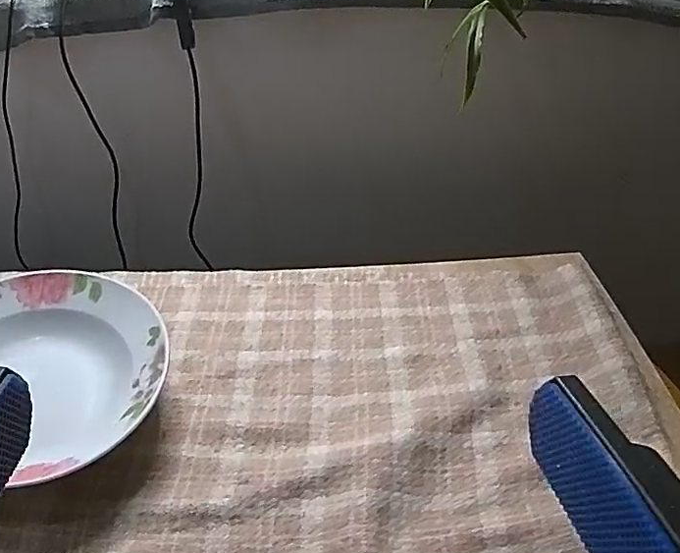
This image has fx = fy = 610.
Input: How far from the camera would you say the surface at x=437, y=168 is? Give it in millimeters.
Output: 558 millimeters.
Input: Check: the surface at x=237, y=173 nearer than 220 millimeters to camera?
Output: Nope.
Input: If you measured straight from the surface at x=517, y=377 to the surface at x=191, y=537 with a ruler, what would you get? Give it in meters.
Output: 0.217 meters.
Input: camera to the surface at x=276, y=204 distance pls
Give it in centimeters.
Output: 56.9 centimeters.
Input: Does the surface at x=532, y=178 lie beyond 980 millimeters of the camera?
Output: Nope.
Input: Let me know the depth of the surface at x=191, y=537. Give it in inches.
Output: 10.9 inches.
